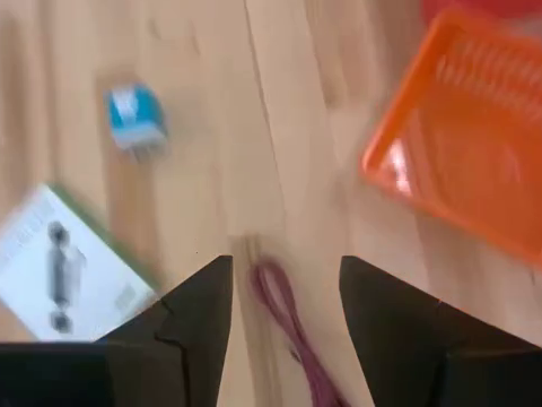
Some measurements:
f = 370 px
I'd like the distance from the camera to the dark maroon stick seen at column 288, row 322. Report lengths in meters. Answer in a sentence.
From where the picture was taken, the dark maroon stick seen at column 288, row 322 is about 0.263m away.

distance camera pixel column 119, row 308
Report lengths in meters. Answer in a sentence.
Pixel column 119, row 308 lies at roughly 0.261m from the camera.

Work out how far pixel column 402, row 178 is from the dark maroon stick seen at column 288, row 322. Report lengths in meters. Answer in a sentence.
Between pixel column 402, row 178 and the dark maroon stick seen at column 288, row 322, the distance is 0.132m.

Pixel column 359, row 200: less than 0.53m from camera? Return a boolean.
True

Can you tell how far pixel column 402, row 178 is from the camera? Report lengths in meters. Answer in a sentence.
Along the camera's viewing axis, pixel column 402, row 178 is 0.266m out.

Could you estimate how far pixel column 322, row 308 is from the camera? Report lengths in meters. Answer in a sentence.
Pixel column 322, row 308 sits 0.263m from the camera.

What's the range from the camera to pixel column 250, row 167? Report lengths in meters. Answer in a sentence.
The depth at pixel column 250, row 167 is 0.278m.

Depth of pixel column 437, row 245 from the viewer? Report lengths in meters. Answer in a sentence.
The estimated depth of pixel column 437, row 245 from the camera is 0.260m.

